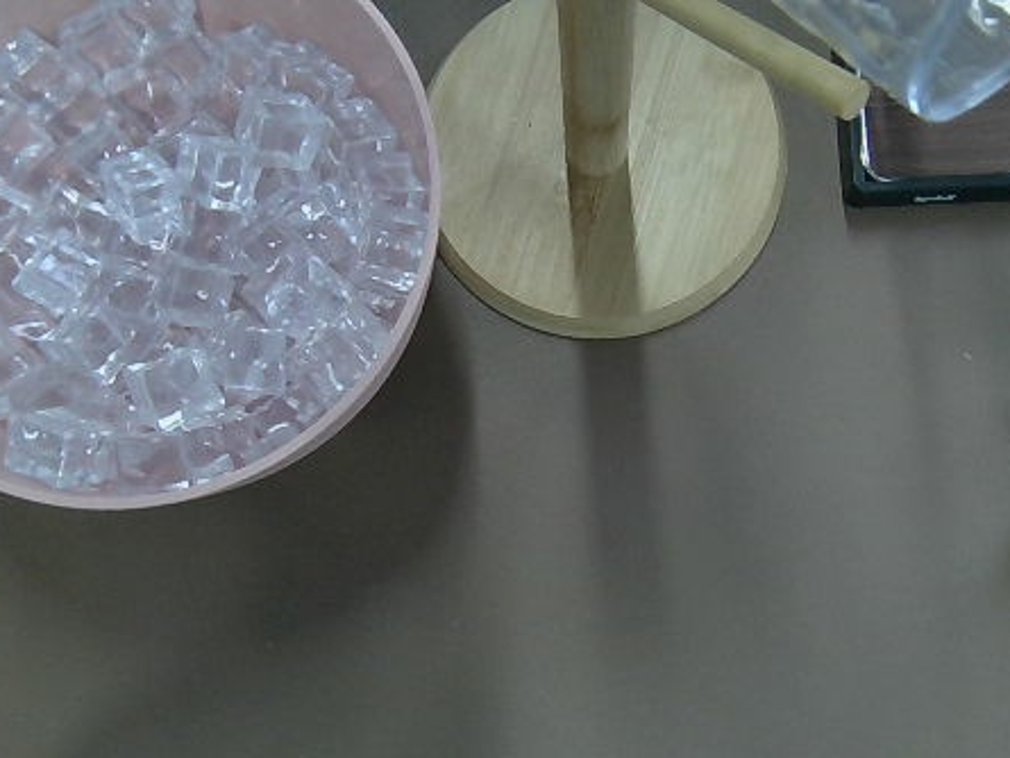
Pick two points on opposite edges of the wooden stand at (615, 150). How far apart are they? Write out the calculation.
True size ≈ 14.9 cm
Endpoints: (460, 44), (759, 250)
Size in the image = √((759 − 460)² + (250 − 44)²) = 363 px
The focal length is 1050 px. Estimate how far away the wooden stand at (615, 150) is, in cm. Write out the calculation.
Distance = focal length × true size ÷ size in the image = 1050 × 14.9 ÷ 363 = 43.1 cm
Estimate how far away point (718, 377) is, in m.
0.420
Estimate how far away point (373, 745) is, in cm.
40.3
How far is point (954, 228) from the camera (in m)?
0.427
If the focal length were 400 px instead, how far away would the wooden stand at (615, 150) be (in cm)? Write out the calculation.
Distance = focal length × true size ÷ size in the image = 400 × 14.9 ÷ 363 = 16.4 cm
